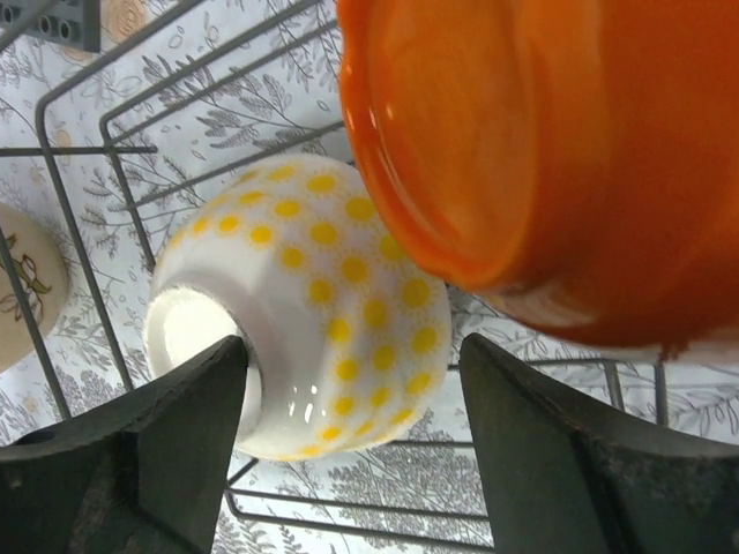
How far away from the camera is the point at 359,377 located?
14.6 cm

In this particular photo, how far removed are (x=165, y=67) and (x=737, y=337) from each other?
244 mm

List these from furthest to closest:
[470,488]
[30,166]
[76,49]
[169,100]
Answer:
[30,166] → [76,49] → [169,100] → [470,488]

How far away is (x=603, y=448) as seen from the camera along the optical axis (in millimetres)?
65

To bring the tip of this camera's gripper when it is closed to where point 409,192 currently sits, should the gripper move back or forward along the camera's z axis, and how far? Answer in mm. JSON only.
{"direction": "back", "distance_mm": 59}

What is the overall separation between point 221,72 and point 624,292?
204mm

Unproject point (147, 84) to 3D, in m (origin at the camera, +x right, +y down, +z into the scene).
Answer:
(-0.108, -0.094, 0.240)

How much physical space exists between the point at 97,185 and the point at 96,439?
24.9 centimetres

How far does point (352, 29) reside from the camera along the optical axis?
0.085 metres

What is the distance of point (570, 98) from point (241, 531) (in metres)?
0.320

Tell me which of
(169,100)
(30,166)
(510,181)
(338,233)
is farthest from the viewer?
(30,166)

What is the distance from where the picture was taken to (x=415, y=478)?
226 millimetres

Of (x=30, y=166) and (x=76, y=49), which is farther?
(x=30, y=166)

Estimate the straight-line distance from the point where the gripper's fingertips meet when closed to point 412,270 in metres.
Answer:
0.030

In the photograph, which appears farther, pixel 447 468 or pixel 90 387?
pixel 90 387

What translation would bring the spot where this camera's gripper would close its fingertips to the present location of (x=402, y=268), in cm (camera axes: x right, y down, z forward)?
(1.5, -2.3, 0.7)

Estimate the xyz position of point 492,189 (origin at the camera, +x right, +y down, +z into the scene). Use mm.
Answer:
(17, -12, 69)

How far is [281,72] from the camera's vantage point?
0.203m

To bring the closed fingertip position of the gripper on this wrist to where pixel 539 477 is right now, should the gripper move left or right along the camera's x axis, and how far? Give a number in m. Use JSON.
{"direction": "right", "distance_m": 0.034}

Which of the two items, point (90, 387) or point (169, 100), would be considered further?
point (90, 387)

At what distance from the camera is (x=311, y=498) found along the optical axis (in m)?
0.262

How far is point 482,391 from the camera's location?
12.3 centimetres

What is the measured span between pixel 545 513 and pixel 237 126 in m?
0.195

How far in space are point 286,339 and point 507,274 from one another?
8.3 cm

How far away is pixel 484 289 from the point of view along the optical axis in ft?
0.249

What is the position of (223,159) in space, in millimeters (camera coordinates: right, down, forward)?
(-68, -54, 229)

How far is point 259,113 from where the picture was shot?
0.213 meters
